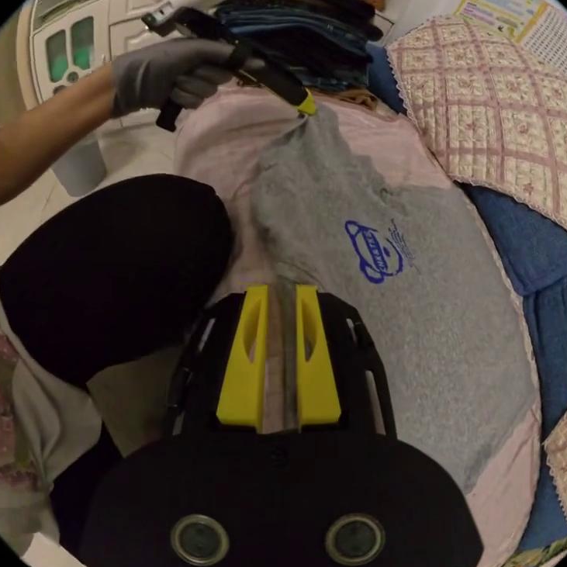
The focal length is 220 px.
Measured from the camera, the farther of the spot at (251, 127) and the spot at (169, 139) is the spot at (169, 139).
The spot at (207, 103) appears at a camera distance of 38.9 cm.
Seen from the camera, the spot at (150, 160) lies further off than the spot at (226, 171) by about 67.0 cm.
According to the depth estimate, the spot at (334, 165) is 32.3 cm from the camera.
